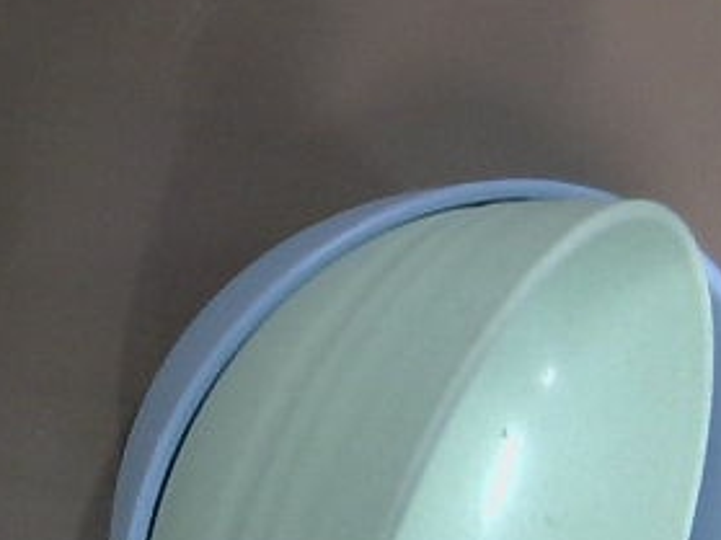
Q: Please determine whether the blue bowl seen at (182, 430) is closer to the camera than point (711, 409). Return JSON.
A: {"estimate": true}
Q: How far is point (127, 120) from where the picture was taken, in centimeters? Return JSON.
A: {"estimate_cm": 22.8}
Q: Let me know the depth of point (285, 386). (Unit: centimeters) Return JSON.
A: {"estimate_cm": 17.9}
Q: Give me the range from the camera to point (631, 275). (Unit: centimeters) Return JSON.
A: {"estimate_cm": 22.2}
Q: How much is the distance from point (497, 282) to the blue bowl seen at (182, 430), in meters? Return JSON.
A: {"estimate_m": 0.054}
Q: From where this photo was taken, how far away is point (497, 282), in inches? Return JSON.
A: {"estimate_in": 6.9}
